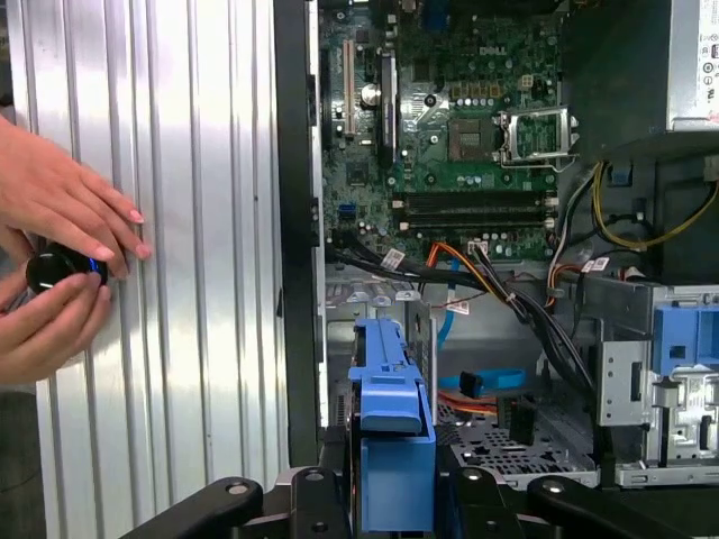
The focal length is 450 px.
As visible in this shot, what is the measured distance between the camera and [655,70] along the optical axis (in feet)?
1.004

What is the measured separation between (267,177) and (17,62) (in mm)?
269

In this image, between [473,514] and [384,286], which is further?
[384,286]

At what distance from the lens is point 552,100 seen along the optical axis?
428 millimetres

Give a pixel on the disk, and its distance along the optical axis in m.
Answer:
(389, 417), 0.122 m

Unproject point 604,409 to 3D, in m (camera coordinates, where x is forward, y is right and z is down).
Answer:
(0.310, 0.174, 0.095)

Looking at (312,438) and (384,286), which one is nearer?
(312,438)

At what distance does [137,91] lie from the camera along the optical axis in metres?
0.439

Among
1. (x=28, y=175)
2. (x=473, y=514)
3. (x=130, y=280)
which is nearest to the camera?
(x=473, y=514)

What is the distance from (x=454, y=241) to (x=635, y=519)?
1.143ft

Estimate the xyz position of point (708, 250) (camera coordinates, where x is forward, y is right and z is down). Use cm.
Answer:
(38.8, 31.0, -2.1)

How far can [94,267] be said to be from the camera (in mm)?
420

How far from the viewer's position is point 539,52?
42.5 cm

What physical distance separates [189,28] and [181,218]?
18.7cm

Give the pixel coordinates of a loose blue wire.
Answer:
[487, 382]

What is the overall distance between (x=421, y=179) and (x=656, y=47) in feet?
0.670

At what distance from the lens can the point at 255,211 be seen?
17.83 inches

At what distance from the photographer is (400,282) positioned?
1.315 feet

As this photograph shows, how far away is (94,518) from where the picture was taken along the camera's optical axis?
0.478 meters
